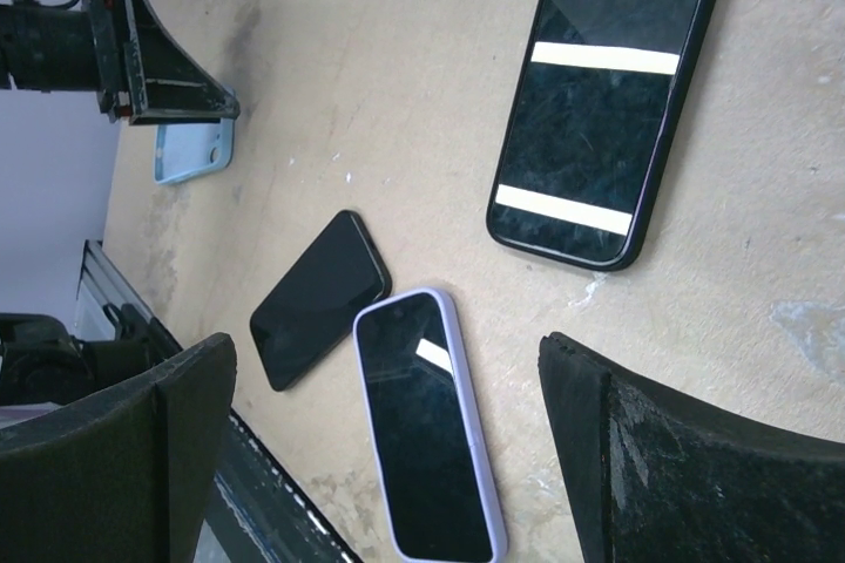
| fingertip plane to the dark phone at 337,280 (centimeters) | 13.9 |
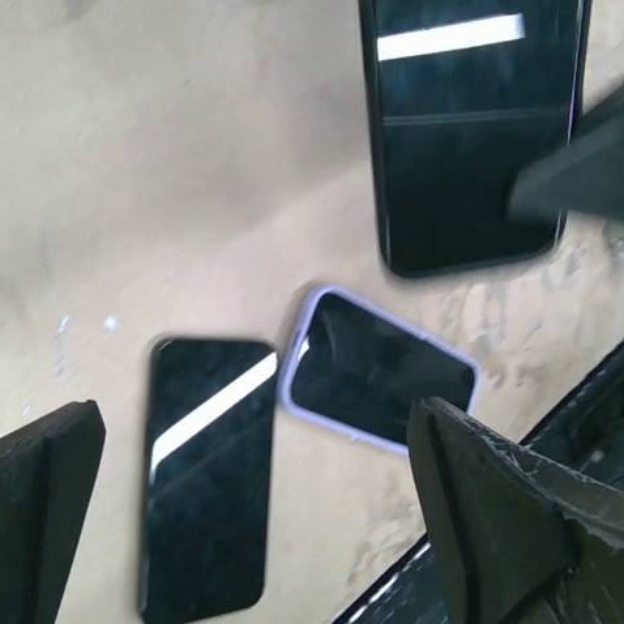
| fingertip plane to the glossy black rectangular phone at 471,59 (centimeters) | 10.7 |
